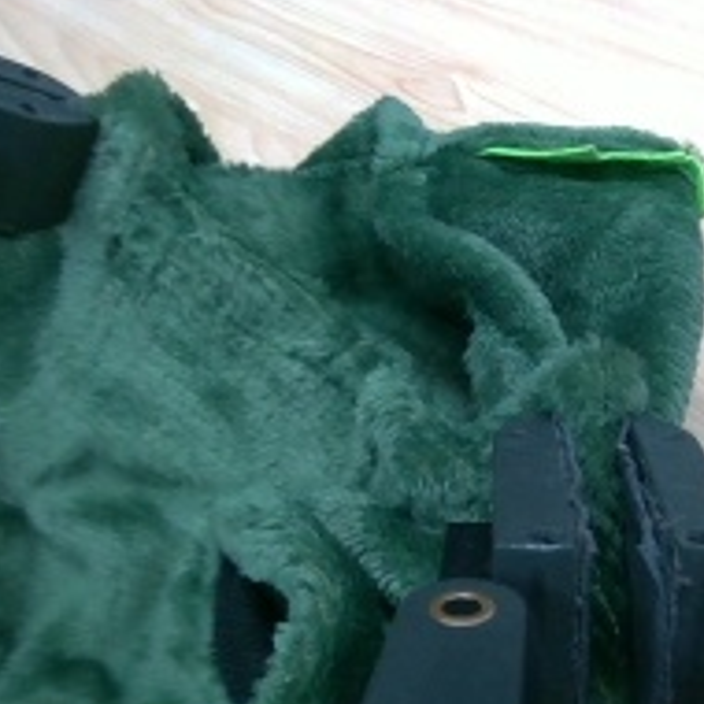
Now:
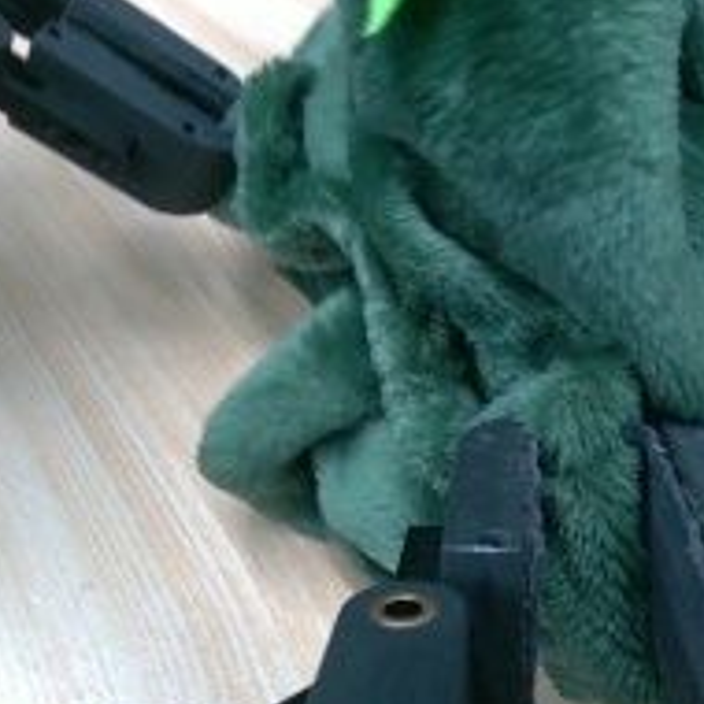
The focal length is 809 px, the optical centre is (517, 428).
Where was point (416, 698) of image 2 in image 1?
on the gripper
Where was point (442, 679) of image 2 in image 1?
on the gripper
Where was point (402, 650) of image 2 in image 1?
on the gripper
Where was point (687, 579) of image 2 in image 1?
on the gripper
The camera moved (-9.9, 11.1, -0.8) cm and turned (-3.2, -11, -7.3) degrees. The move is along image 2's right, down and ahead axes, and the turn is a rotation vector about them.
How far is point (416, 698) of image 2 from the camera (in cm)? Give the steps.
Match in image 1: it moves with the camera, so can't triangulate
Estimated depth: about 5.9 cm
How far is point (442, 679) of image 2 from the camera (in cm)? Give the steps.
Match in image 1: it moves with the camera, so can't triangulate
Estimated depth: about 6.0 cm
